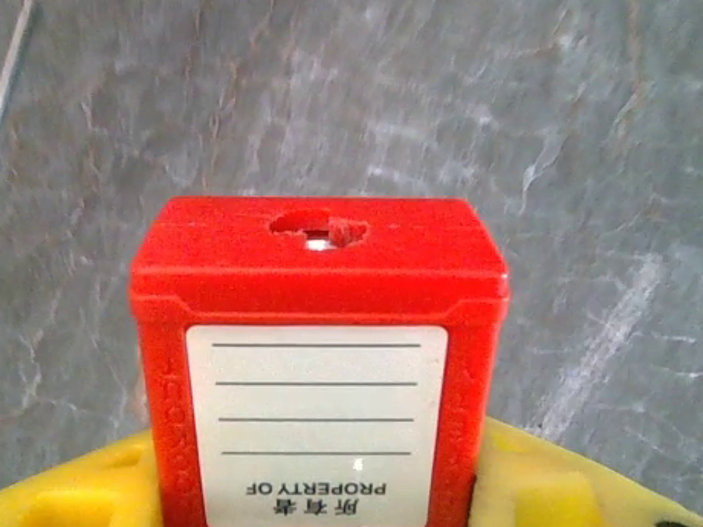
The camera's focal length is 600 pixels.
closer to camera: the red padlock located at (318, 370) or pixel (40, 118)? red padlock located at (318, 370)
What is the distance between the camera and pixel (364, 100)? Report lengths in centimeters. Number only. 17
So how far away from us is pixel (9, 72) in this picture? Report lengths in centimeters. Number only. 16
Work out how much farther pixel (424, 130) lies from the camera than pixel (191, 478) does. Report lengths in centimeters. Number only. 10
Taking depth into account, what's the distance between the red padlock located at (318, 370) and pixel (424, 130)? Report lengths in centimeters. Number only. 12
what depth is pixel (28, 355) at
Report lengths in centimeters. Number only. 16
Tell me how far into the scene pixel (6, 332) sits, measured from the camera. Report lengths in centimeters. Number only. 16
